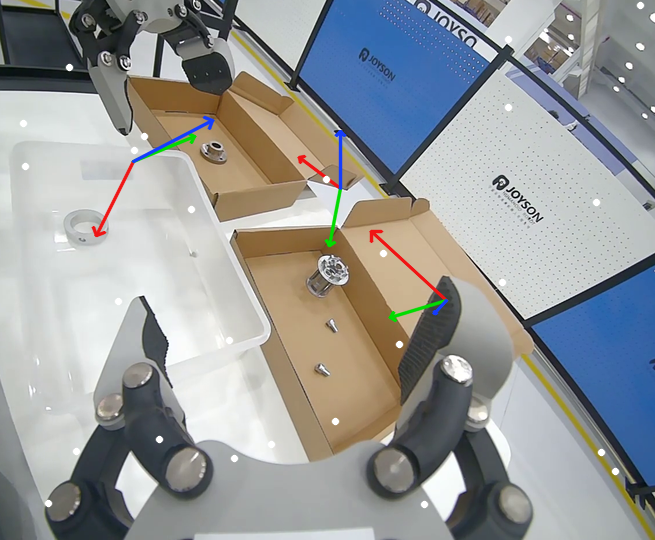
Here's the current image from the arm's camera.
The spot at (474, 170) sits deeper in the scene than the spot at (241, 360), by 1543 millimetres.
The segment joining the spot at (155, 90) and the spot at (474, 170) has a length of 1928 millimetres.
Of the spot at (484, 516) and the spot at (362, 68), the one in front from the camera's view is the spot at (484, 516).
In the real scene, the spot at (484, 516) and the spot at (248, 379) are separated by 314 millimetres, point to point.
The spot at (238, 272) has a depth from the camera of 308 millimetres.
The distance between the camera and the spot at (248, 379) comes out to 334 millimetres.
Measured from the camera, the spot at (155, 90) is 512 millimetres away.
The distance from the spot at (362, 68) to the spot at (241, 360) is 2530 millimetres.
